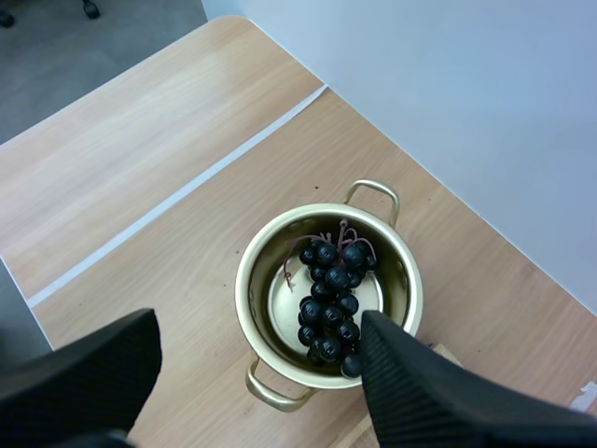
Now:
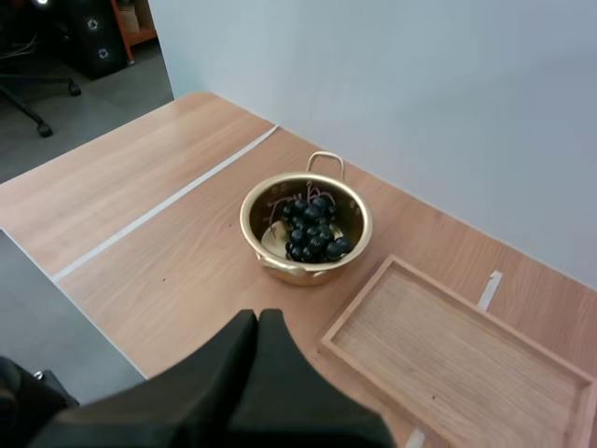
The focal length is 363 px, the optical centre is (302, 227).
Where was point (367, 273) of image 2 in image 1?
hidden
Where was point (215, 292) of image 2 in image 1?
[205, 353]
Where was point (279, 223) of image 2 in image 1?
[298, 264]
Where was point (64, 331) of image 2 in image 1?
hidden
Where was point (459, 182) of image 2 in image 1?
[577, 246]
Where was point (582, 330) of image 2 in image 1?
out of view
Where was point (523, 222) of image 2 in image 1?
out of view
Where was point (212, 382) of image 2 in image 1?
on the gripper
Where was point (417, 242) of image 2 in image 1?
[485, 314]
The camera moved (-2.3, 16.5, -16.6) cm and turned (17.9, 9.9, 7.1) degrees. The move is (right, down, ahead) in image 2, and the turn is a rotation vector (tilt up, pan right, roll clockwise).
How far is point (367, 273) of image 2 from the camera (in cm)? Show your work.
In image 1: hidden, so can't triangulate
Depth ≈ 48.8 cm
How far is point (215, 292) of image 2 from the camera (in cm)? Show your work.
In image 1: (205, 353)
Lens distortion: small
Without the rotation = (205, 353) rotated by (-17.9, -9.9, -7.1) degrees = (136, 536)
Parallax in y = 536 − 292 = 244 px
Pixels from centre = 536 − 227 = 309 px
Depth = (focal length × move down − pixels from centre × move ahead) / parallax = (363 × 16.5 − 309 × (-16.6)) / 244 = (5989.5 − (-5129.4)) / 244 = 11118.9 / 244 = 45.6 cm
